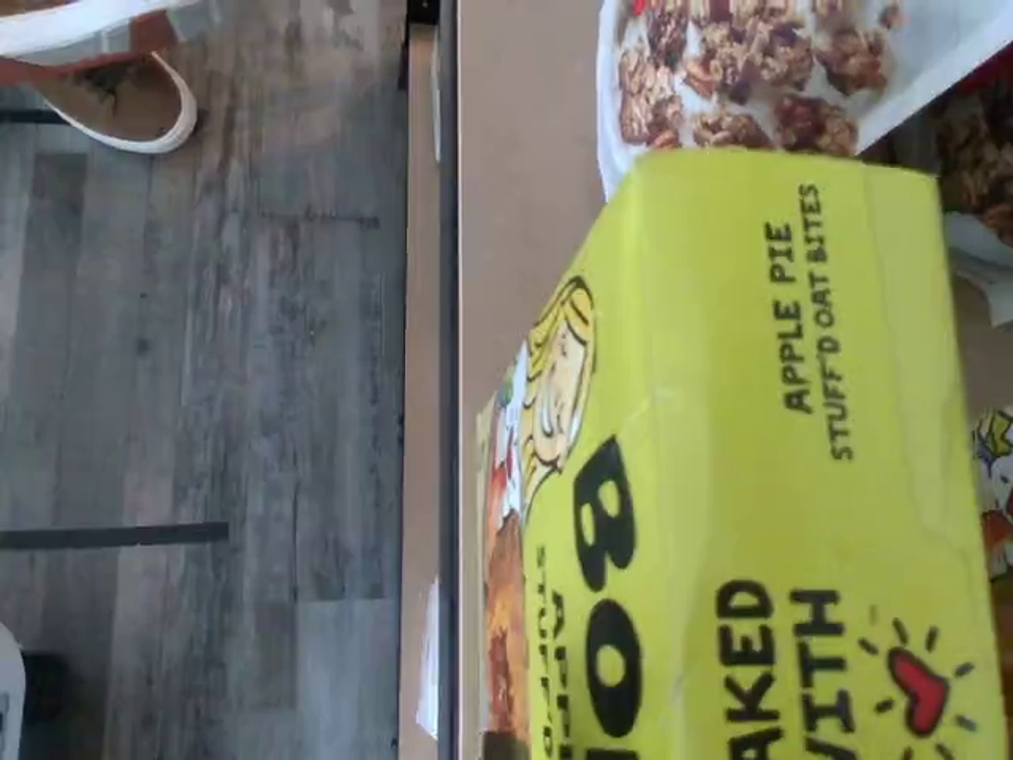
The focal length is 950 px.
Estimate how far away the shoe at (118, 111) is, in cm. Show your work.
Actual size ~ 13.3 cm
Edge pixels: (69, 124), (192, 94)
Size in pixels = sqrt((192 - 69)**2 + (124 - 94)**2) = 127 px
Depth = focal length * actual size / size in pixels = 950 * 13.3 / 127 = 99.5 cm
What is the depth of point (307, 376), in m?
1.020
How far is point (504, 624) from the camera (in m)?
0.210
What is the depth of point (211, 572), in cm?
94.8
